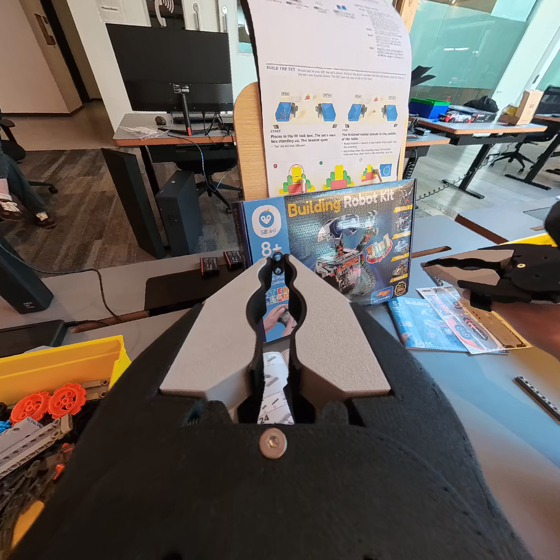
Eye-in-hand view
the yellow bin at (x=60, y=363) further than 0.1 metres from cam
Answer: Yep
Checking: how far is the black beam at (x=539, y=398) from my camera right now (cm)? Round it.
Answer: ~36 centimetres
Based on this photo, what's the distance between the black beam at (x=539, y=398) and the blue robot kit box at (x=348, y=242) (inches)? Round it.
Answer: ~15 inches
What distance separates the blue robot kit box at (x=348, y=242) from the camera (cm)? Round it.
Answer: ~39 centimetres
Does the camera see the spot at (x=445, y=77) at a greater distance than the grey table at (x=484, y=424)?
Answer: Yep
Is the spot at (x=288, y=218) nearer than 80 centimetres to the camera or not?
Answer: Yep
